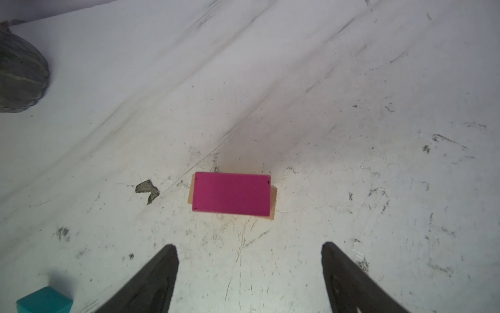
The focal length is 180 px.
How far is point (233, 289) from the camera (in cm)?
19.1
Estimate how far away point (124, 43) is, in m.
0.25
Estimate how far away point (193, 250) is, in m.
0.20
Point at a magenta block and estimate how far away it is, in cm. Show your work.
Location: (231, 193)
Edges: (193, 191), (270, 196)
Span in the image = sqrt((270 - 193)^2 + (196 - 191)^2) = 77 px
True span: about 5.9 cm
Depth = focal length * true span / span in the image = 180 * 5.9 / 77 = 13.8 cm
